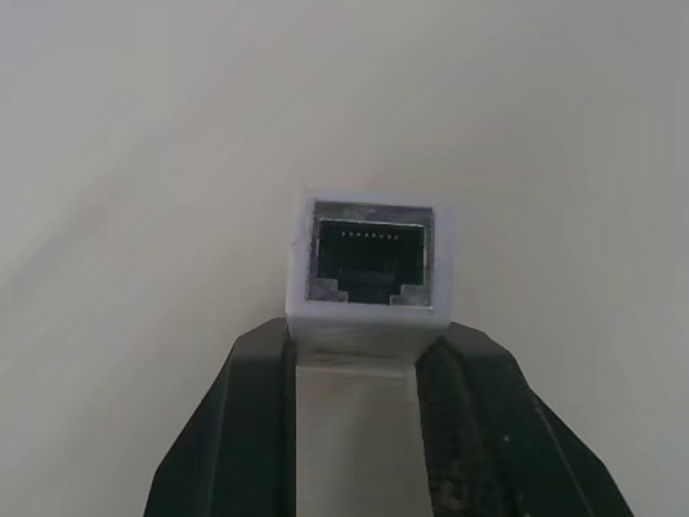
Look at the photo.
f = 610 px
Question: Straight-line distance, the white coupler at x=372, y=261 to the surface at x=527, y=437? Report lengths in centimeters.
Answer: about 3.1 cm

Question: Straight-line distance, the surface at x=189, y=490 to the surface at x=396, y=227? Report lengths in centimeters.
Answer: about 4.3 cm

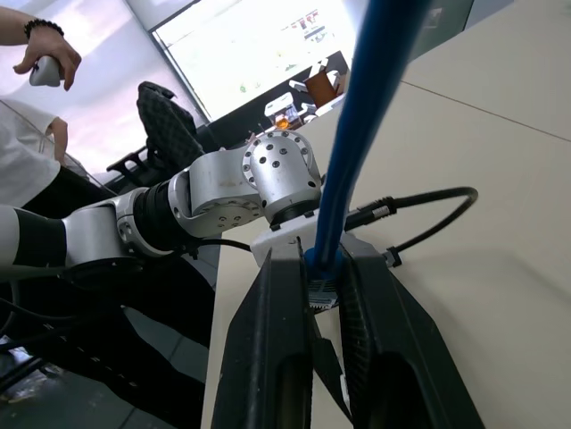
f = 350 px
Question: Straight-line distance, the surface at x=478, y=97 to the surface at x=209, y=230? Report lengths in centimeters.
Answer: about 39.4 cm

Question: Straight-line distance, the surface at x=302, y=159 to the surface at x=429, y=329? Report lengths in centimeters.
Answer: about 21.2 cm

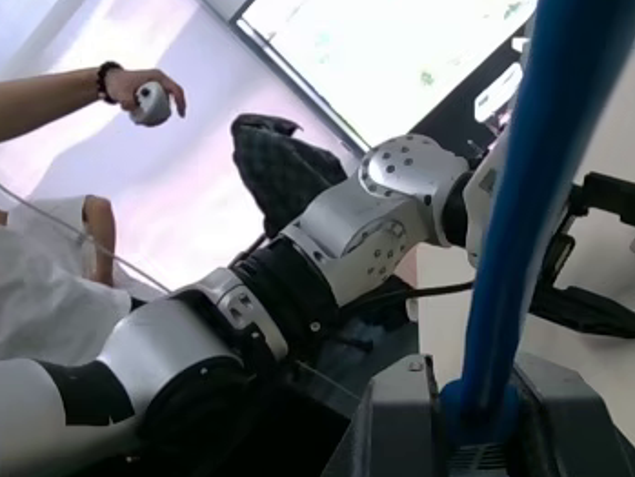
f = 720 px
Question: Straight-line distance, the surface at x=626, y=468 to the surface at x=524, y=416? Report lengths in centimeters.
Answer: about 1.4 cm

Question: Straight-line distance, the surface at x=226, y=308 to the surface at x=150, y=379? Report lengths in centimeters.
Answer: about 5.5 cm

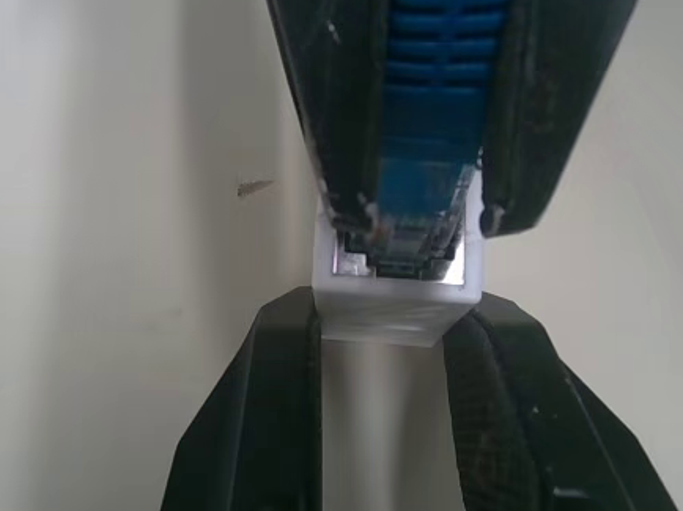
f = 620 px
Question: Straight-line distance, the white coupler at x=392, y=299 to the surface at x=243, y=268? Report lengths in centimeters.
Answer: about 4.0 cm

Question: Straight-line distance, the surface at x=468, y=244 to the surface at x=354, y=260? Report lengths in centimeters.
Answer: about 1.5 cm

